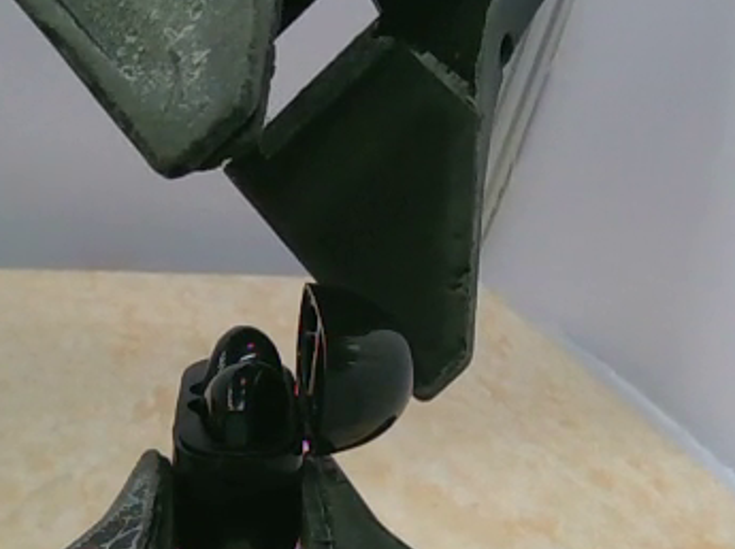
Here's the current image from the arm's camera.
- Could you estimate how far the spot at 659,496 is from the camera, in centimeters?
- 65.8 cm
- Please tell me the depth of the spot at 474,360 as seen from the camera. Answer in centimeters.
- 78.0 cm
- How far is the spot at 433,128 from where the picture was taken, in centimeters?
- 17.1 cm
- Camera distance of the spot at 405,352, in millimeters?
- 135 mm
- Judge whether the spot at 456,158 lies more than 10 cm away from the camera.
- yes
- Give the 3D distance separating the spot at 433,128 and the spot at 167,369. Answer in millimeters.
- 487 mm
